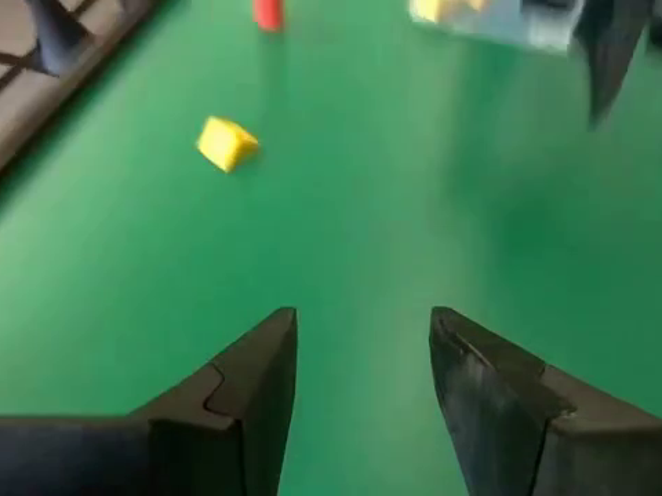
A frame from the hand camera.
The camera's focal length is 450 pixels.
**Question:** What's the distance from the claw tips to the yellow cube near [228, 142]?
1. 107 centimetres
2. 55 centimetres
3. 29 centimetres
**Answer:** 3

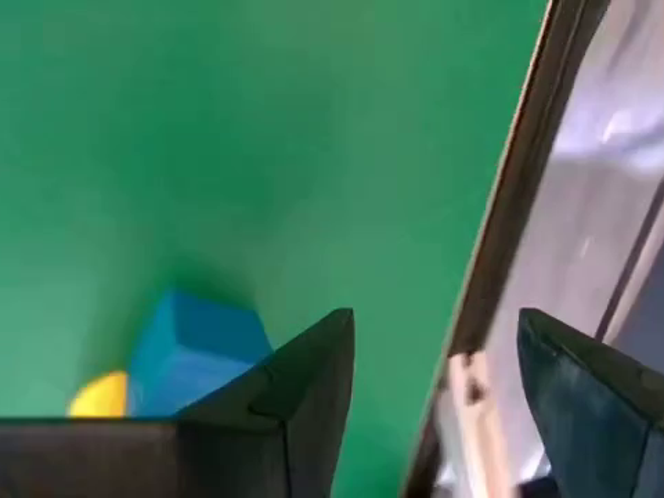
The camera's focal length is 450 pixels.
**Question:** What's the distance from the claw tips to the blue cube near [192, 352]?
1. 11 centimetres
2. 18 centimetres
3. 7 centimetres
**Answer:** 3

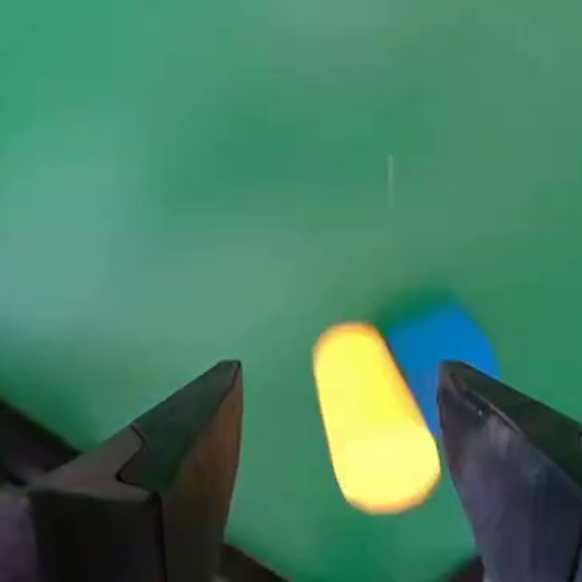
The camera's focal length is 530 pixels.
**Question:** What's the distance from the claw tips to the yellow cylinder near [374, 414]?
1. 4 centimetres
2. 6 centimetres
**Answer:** 1

